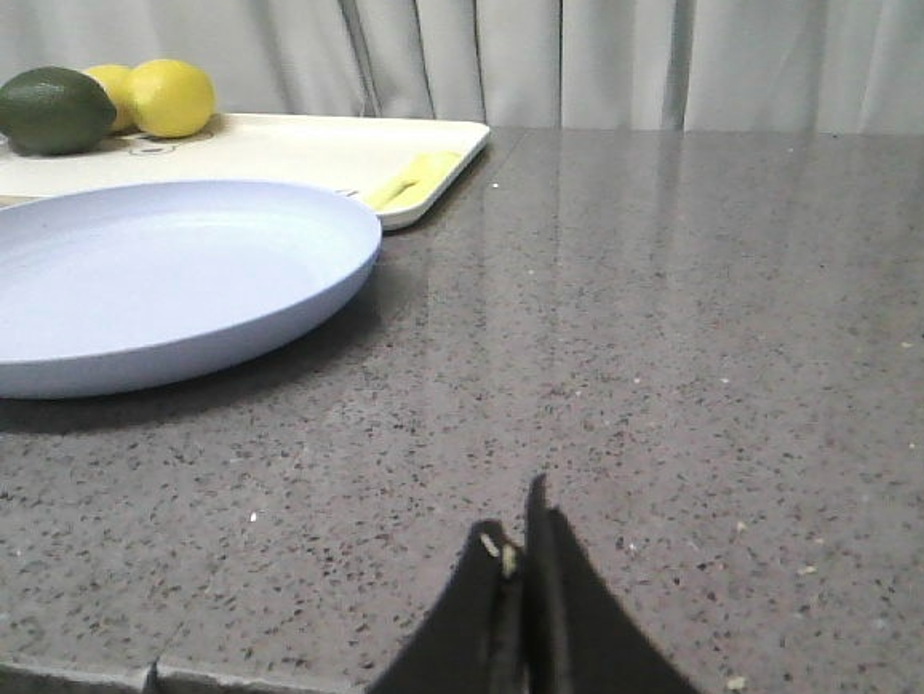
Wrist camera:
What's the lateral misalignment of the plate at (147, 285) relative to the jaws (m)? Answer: 0.184 m left
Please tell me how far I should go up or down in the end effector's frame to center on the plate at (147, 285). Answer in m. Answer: 0.032 m down
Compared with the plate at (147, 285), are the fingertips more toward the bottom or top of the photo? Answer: bottom
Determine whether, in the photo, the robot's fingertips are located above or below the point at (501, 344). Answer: below
